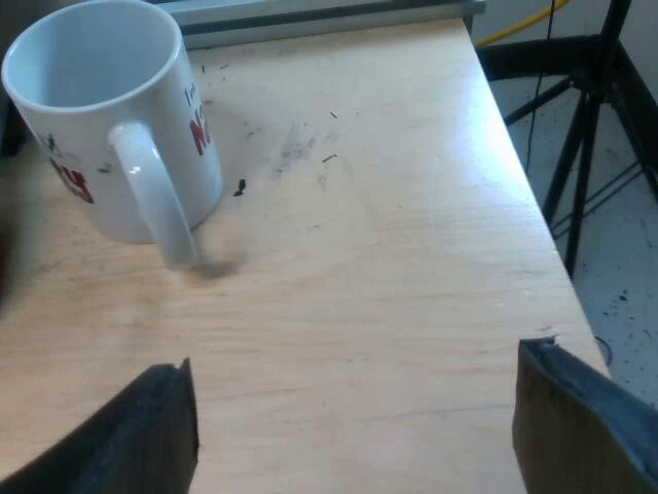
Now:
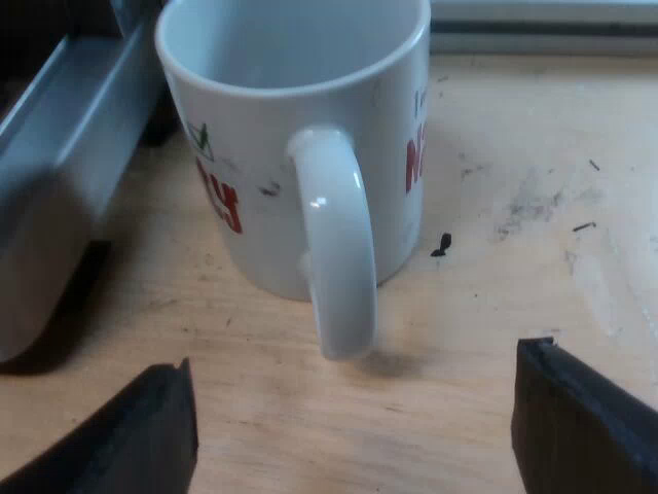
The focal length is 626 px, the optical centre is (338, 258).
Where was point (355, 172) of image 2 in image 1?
[152, 148]
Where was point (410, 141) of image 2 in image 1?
[191, 121]
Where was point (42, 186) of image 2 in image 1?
out of view
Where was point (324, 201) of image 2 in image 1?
[138, 168]
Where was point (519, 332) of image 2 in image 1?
[296, 233]
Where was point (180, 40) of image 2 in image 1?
[21, 83]
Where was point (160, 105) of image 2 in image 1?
[8, 123]
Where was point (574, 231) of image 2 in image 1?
[323, 162]
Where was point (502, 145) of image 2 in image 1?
[272, 111]
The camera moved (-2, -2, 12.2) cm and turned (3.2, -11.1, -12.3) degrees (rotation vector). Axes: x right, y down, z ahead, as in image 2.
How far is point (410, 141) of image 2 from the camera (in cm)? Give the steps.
Same point in image 1: (191, 121)
Lens distortion: small
Corrected for the turn = (191, 121) rotated by (-3.2, 11.1, 12.3) degrees = (342, 145)
Parallax in x = 342 − 410 = -68 px
Pixels from centre = 342 − 338 = 4 px
Depth = (focal length × move right − pixels from centre × move ahead) ÷ parallax = (626 × (-2) − 4 × 12.2) ÷ (-68) = (-1252 − 48.8) ÷ (-68) = -1300.8 ÷ (-68) = 19.1 cm
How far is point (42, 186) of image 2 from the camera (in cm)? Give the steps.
Same point in image 1: out of view, so can't triangulate
Estimated depth ≈ 21.2 cm
